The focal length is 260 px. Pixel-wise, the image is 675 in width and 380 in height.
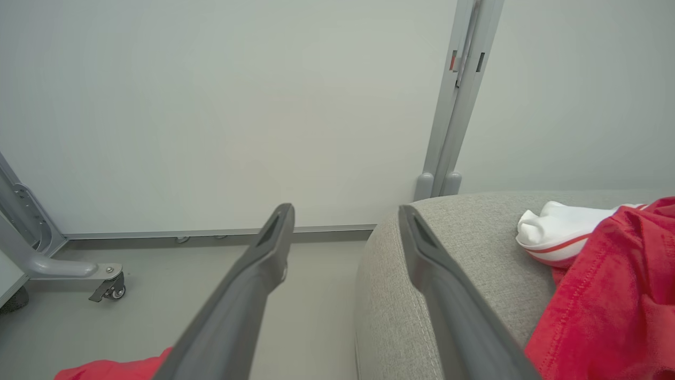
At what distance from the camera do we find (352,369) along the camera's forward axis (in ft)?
1.599

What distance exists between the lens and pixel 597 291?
0.173 m

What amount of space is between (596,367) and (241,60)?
581 millimetres

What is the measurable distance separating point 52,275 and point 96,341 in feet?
0.618

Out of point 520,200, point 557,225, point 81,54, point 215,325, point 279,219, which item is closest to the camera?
point 215,325

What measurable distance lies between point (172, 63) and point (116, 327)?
1.847ft

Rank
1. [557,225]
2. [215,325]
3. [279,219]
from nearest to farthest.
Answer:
[215,325] → [279,219] → [557,225]

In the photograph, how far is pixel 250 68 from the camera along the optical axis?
0.483 metres

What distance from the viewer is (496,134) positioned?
588 mm

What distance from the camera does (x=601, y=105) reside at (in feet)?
1.836

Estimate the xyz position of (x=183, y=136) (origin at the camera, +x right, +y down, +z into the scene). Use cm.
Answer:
(-32.4, -11.3, 54.4)

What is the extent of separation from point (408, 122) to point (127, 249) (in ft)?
2.729

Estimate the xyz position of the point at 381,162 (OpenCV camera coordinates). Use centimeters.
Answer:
(10.2, -6.4, 61.1)

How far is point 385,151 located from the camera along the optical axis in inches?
23.49

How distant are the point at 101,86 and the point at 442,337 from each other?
2.199 feet

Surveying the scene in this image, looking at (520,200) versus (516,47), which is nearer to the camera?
(520,200)

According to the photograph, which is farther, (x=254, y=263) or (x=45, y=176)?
(x=45, y=176)

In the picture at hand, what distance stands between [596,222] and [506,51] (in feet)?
1.355

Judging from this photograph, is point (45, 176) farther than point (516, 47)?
Yes

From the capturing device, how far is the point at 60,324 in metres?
0.543

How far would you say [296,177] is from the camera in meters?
0.618

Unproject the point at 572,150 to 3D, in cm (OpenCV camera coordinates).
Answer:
(56.8, -9.5, 62.1)

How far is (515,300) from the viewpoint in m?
0.219
